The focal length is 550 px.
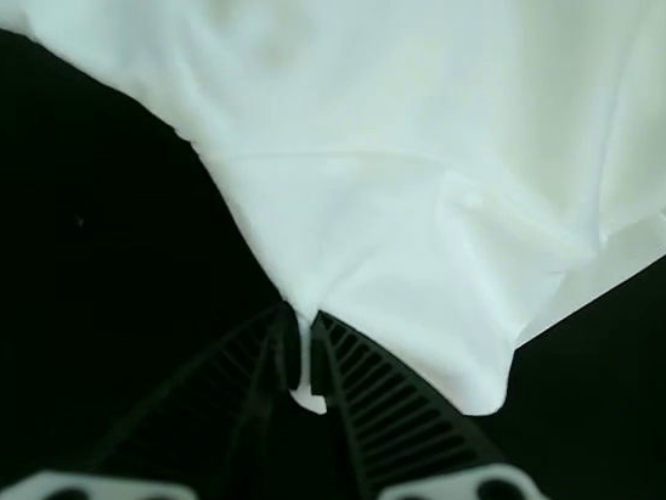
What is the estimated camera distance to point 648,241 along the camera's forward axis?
186mm

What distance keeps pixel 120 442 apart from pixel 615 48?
0.157 meters

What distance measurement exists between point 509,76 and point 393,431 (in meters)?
0.112

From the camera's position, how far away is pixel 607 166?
17.1 cm

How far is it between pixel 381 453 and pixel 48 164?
0.150 m

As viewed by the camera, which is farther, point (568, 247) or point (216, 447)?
point (568, 247)

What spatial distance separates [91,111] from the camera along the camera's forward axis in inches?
6.79

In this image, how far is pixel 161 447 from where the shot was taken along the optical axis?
8.9 centimetres

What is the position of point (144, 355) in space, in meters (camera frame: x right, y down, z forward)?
(-0.076, 0.042, 0.222)

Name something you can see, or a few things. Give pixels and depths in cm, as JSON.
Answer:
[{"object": "white shirt", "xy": [399, 133], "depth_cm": 16.2}]

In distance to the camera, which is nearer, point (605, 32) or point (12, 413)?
point (605, 32)

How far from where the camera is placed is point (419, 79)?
0.157m

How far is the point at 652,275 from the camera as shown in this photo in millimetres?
198

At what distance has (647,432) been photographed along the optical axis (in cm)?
23.7

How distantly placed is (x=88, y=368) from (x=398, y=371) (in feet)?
0.540

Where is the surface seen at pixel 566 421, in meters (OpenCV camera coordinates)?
(0.098, 0.071, 0.236)

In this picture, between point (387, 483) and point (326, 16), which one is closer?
point (387, 483)

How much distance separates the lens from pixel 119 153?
0.179 metres
